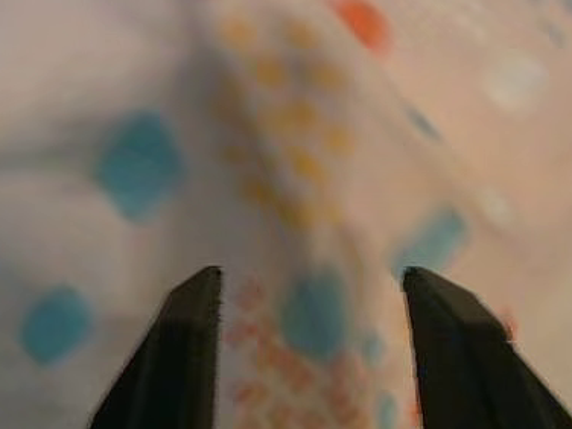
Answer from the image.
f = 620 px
1. Work out how far the spot at pixel [207, 402] is from the spot at pixel [171, 417]. Report lengths in cm.
1.5 centimetres
2. Judging from the image, how far is the spot at pixel [496, 411] from the spot at pixel [120, 423]?
(1) 2.8 centimetres
(2) 4.6 centimetres
2
3. Looking at this photo, what's the depth of the spot at pixel [496, 411]?
(1) 12.0 centimetres
(2) 3.1 centimetres
(3) 7.7 centimetres
(4) 4.9 centimetres
3
4. What's the depth of the spot at pixel [207, 402] in this frame?
(1) 93.5 centimetres
(2) 8.9 centimetres
(3) 19.5 centimetres
(4) 42.8 centimetres
2
5. does the camera sit more than 11 centimetres from the spot at pixel [120, 423]
(1) Yes
(2) No
2
6. At what distance from the camera does the spot at pixel [171, 417] appear?
(1) 18.7 centimetres
(2) 7.5 centimetres
(3) 11.8 centimetres
2
